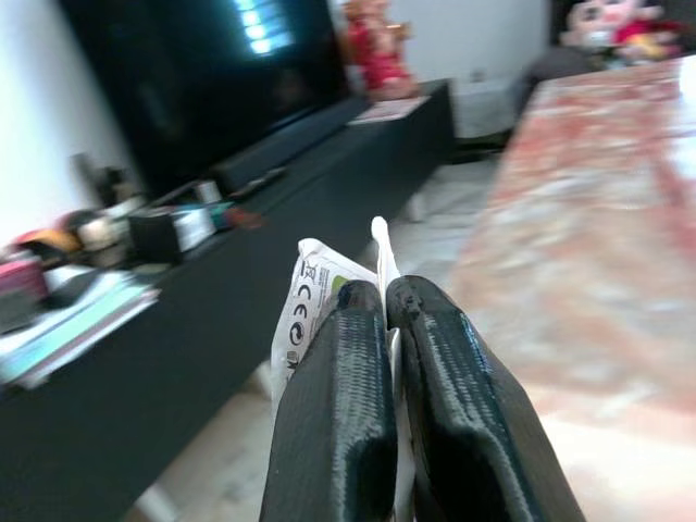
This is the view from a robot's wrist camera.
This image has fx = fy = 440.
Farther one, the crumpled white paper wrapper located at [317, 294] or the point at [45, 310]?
It's the point at [45, 310].
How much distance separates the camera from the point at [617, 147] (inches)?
About 17 in.
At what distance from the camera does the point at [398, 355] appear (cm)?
Maybe 8 cm.
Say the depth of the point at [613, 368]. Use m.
It's about 0.21 m away.
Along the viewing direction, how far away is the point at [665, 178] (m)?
Looks like 0.36 m.
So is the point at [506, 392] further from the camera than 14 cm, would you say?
No.
